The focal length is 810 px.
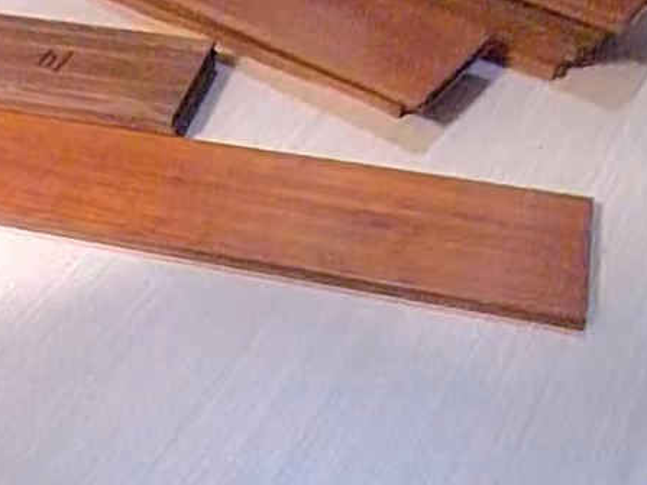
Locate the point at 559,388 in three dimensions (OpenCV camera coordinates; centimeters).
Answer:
(16.6, 10.3, 58.0)

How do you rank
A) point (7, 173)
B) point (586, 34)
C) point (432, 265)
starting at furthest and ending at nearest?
1. point (586, 34)
2. point (7, 173)
3. point (432, 265)

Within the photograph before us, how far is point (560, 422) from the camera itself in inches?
22.13

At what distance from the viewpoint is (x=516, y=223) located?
0.684m

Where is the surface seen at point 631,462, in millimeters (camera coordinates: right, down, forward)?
(203, 145, 544)

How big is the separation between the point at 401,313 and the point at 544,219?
5.93 inches

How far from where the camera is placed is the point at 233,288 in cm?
65.5

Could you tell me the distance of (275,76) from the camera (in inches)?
33.81

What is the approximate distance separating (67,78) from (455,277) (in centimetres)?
44.1

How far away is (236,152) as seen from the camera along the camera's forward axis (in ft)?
2.443

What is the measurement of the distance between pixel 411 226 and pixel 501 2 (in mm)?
298

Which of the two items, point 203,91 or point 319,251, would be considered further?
point 203,91

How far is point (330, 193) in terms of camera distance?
2.322ft

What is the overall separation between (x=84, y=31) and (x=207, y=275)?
0.343m

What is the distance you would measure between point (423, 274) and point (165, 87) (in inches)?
12.73

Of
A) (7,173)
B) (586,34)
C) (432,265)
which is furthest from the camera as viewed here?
(586,34)

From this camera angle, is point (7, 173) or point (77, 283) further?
point (7, 173)

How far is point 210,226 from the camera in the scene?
27.47 inches

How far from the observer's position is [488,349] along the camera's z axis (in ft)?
1.988

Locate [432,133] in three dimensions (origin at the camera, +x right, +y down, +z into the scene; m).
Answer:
(0.105, -0.105, 0.799)

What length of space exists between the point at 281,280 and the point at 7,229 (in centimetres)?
25.3

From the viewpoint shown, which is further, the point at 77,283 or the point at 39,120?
the point at 39,120

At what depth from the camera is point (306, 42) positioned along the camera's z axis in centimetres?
109.7
